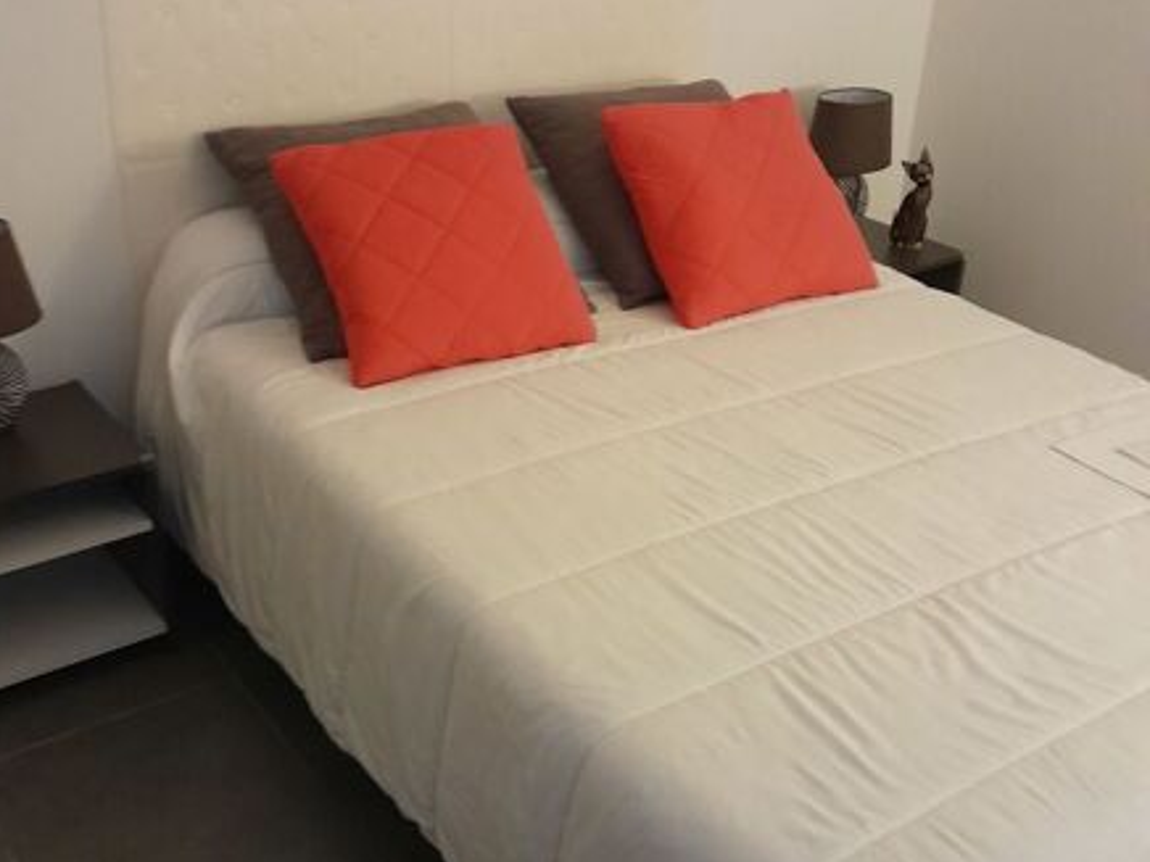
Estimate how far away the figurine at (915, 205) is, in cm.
334.1
